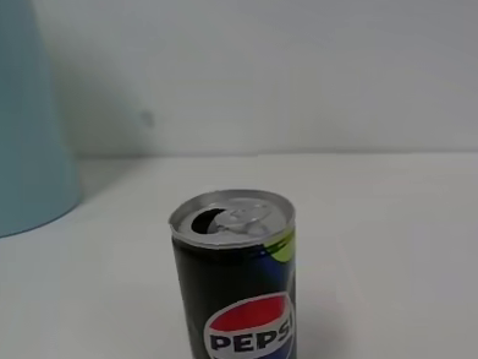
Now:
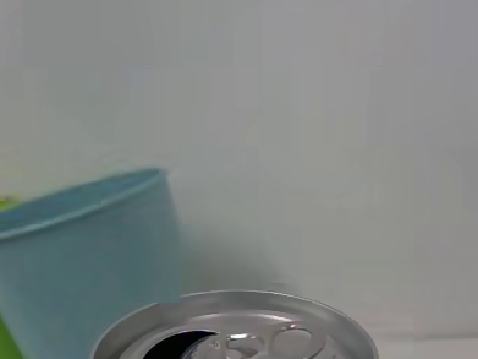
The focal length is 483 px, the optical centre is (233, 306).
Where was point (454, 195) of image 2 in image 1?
[274, 10]
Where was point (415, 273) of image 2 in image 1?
[242, 86]
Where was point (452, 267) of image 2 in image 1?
[272, 81]
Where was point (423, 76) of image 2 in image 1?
out of view
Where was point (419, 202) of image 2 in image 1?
[247, 15]
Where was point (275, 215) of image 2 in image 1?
[124, 18]
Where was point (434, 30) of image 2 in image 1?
out of view
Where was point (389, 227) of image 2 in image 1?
[222, 38]
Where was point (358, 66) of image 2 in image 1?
out of view
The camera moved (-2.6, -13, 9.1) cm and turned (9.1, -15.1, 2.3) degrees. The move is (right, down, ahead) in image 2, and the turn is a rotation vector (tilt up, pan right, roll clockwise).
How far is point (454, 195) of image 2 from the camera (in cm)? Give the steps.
Same point in image 1: (274, 10)
Lens distortion: small
With the camera's turn undone = (274, 10) rotated by (-9.1, 15.1, -2.3) degrees = (389, 91)
Shift in y = 91 - 195 = -104 px
Pixels from centre = 91 - 306 = -215 px
Depth = (focal length * move down - pixels from centre * move ahead) / shift = (483 * (-13) - (-215) * 9.1) / (-104) = (-6279 - (-1956.5)) / (-104) = -4322.5 / (-104) = 41.6 cm
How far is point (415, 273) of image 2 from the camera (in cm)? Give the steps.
Same point in image 1: (242, 86)
Lens distortion: small
With the camera's turn undone = (242, 86) rotated by (-9.1, 15.1, -2.3) degrees = (362, 164)
Shift in y = 164 - 273 = -109 px
Pixels from centre = 164 - 306 = -142 px
Depth = (focal length * move down - pixels from centre * move ahead) / shift = (483 * (-13) - (-142) * 9.1) / (-109) = (-6279 - (-1292.2)) / (-109) = -4986.8 / (-109) = 45.8 cm
